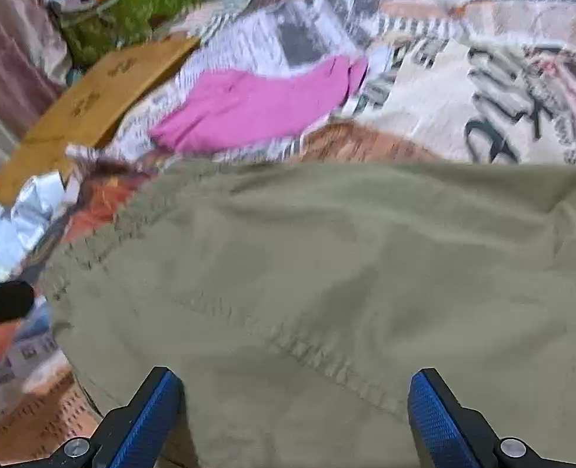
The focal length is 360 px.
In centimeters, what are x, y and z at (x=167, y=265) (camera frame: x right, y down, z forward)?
(-6.4, 1.6, 18.5)

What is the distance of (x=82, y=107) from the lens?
2.139 ft

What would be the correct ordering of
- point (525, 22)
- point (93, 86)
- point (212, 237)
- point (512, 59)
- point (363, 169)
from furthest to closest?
point (93, 86), point (525, 22), point (512, 59), point (363, 169), point (212, 237)

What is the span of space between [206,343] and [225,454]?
0.05 metres

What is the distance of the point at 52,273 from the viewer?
0.19 meters

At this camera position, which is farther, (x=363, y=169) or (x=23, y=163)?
(x=23, y=163)

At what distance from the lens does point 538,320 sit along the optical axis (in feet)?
0.48

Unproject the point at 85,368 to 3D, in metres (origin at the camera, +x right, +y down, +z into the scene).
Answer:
(-0.092, 0.058, 0.137)

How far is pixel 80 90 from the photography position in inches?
28.40

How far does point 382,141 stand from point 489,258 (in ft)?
0.44

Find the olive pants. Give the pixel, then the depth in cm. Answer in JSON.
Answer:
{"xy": [362, 270], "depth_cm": 16.7}

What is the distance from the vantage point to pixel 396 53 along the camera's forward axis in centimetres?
38.6

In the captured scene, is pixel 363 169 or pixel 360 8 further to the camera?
pixel 360 8

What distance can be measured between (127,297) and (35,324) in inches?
5.15

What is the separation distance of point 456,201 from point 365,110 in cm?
12.2

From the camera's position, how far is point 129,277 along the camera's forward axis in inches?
7.12

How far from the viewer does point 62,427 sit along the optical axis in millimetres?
135

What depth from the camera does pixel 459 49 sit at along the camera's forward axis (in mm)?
329
